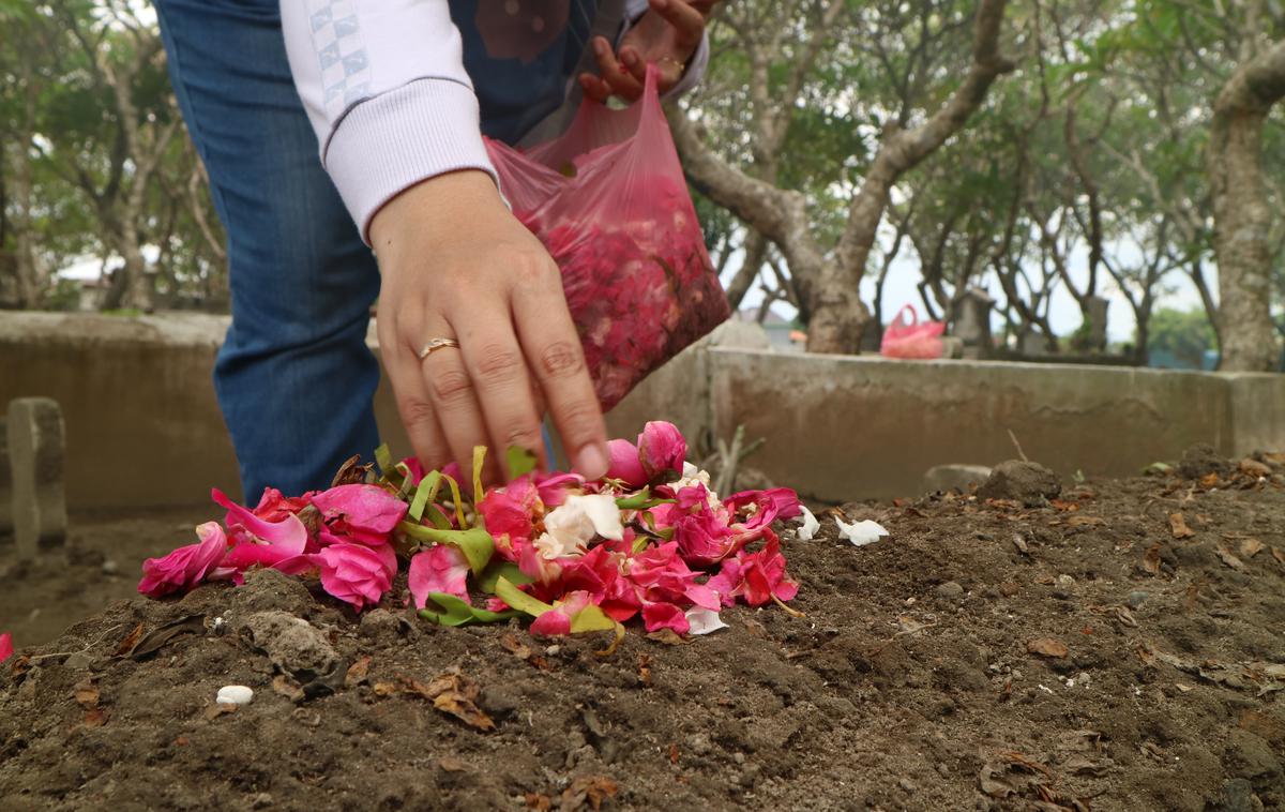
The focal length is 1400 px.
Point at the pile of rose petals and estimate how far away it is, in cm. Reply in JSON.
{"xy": [514, 541], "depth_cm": 80.0}
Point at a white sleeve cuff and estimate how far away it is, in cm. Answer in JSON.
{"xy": [404, 144], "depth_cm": 79.2}
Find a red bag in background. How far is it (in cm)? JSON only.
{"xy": [619, 237], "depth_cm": 111.3}
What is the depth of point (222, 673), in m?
0.702
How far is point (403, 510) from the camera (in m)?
0.812
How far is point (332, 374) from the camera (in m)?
1.151
